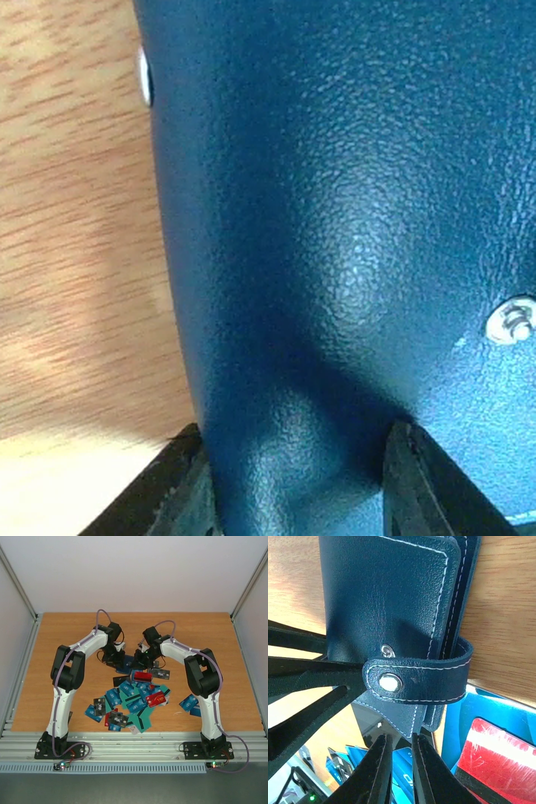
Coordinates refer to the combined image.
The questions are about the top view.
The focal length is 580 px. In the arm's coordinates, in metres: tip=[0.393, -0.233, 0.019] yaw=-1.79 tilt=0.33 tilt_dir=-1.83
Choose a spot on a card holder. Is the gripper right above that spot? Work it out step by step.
Card holder: pixel (423, 195)
Going straight down, the gripper lands at: (303, 455)
Offset right in the picture ≈ 0.011 m
Offset up in the picture ≈ 0.048 m
Picture right, in the arm's axes = (cos(yaw), sin(yaw)) = (cos(-1.79), sin(-1.79)) = (-0.217, -0.976)
Picture up, in the arm's axes = (-sin(yaw), cos(yaw)) = (0.976, -0.217)
Move = offset right · picture right + offset up · picture up = 0.011 · (-0.217, -0.976) + 0.048 · (0.976, -0.217) = (0.044, -0.021) m
Goal = tip + move = (0.393, -0.233) + (0.044, -0.021) = (0.437, -0.254) m
Distance to move = √(0.044² + (-0.021)²) = 0.049 m
Lined up (within 0.02 m)? 0.049 ≥ 0.02, so no
